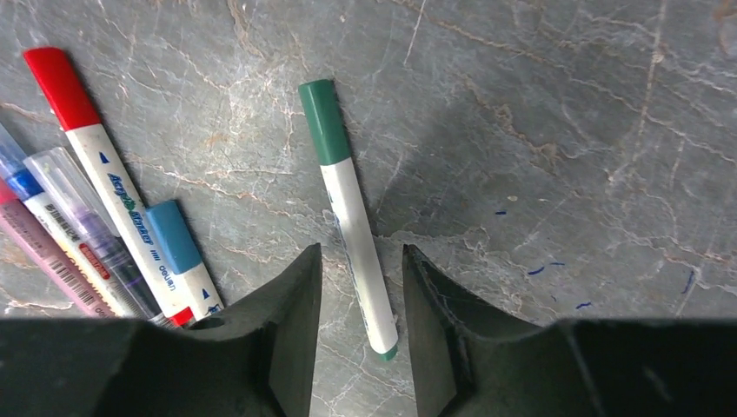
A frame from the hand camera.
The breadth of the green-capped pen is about 12 mm.
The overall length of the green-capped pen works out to 120 mm.
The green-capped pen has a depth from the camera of 148 mm.
